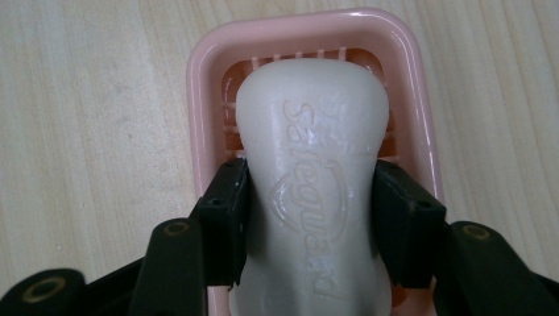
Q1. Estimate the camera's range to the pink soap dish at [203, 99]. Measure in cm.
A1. 10.2 cm.

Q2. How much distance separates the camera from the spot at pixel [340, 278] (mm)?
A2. 69 mm.

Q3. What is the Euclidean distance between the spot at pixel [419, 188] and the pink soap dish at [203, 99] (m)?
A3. 0.075 m.

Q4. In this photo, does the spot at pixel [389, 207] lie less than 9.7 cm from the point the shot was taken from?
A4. Yep.

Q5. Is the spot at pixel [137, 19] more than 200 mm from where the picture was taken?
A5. Nope.

